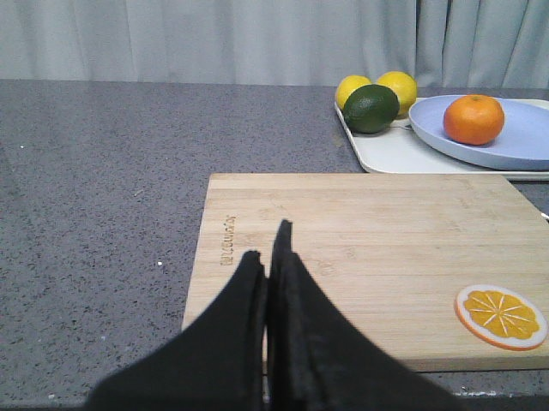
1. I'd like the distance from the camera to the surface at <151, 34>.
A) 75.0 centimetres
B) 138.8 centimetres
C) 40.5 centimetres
A)
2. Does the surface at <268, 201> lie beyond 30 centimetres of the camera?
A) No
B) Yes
B)
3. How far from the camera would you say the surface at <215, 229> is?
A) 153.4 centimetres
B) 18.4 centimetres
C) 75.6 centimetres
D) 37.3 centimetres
D)
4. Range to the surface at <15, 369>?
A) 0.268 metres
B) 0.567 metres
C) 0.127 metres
A)
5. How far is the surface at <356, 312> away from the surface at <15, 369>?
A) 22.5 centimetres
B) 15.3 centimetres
A)
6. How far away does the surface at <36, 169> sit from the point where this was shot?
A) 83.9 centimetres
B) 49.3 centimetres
B)
